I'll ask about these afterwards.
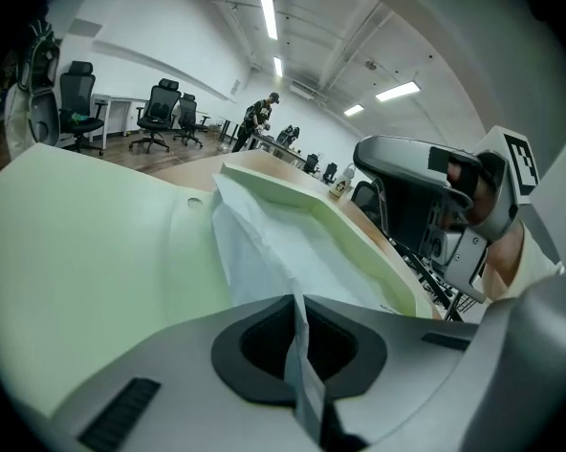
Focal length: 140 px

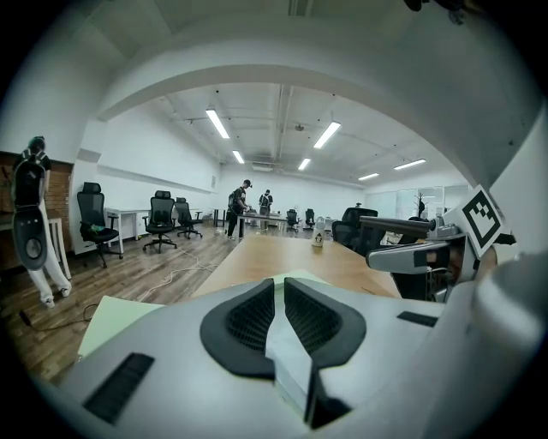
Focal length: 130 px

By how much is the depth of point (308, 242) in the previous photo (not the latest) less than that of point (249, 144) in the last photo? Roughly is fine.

437cm

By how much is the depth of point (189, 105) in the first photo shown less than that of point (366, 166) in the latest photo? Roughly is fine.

319cm

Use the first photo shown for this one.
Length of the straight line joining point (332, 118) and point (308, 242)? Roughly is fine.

632cm

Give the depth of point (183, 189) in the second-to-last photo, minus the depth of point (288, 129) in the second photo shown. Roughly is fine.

-348cm

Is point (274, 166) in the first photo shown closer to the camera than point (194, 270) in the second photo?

Yes

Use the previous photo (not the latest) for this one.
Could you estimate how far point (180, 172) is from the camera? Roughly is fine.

22cm

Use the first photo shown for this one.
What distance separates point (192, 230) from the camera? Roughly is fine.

15cm

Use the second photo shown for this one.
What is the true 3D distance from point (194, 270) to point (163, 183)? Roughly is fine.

258cm

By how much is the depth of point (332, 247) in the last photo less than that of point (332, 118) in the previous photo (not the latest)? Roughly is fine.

369cm

